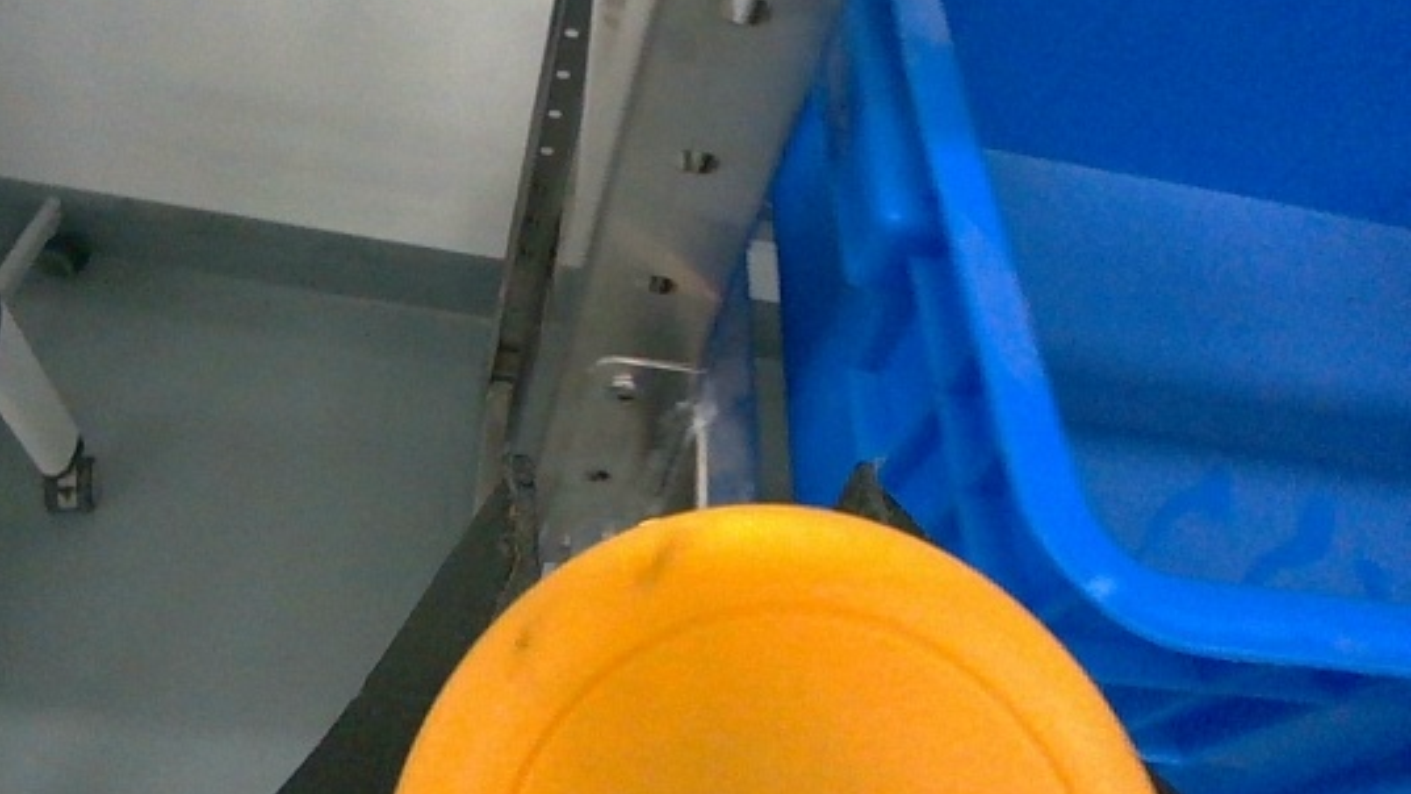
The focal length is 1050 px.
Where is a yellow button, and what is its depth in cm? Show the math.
Pixel: (781, 729)
Endpoints: (440, 694), (1102, 694)
Span in pixels = 1102 - 440 = 662 px
Physical span ≈ 4.1 cm
Depth = focal length × physical span / span in pixels = 1050 × 4.1 / 662 = 6.5 cm
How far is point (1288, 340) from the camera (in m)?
0.484
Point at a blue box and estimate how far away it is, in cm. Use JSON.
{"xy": [1097, 227], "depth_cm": 49.9}
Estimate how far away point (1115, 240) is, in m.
0.497
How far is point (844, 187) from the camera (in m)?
0.291
